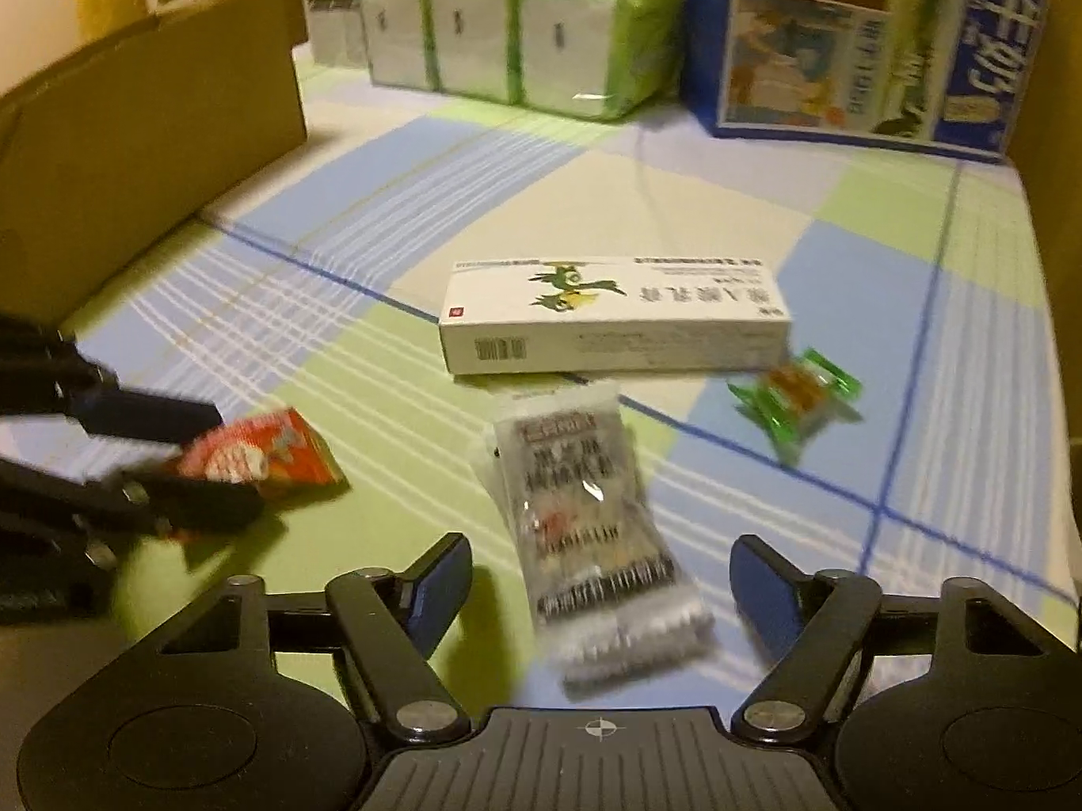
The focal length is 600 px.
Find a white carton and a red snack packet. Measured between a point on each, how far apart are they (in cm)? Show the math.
White carton: pixel (607, 310), depth ≈ 20.6 cm
Red snack packet: pixel (273, 450), depth ≈ 17.4 cm
Offset across the image ≈ 11.9 cm
Depth offset = 20.6 − 17.4 = 3.2 cm
Straight-line distance = √(offset across the image² + depth offset²) = √(11.9² + 3.2²) = 12.3 cm
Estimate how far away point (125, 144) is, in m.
0.24
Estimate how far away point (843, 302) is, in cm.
25.8
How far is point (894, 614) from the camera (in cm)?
8.3
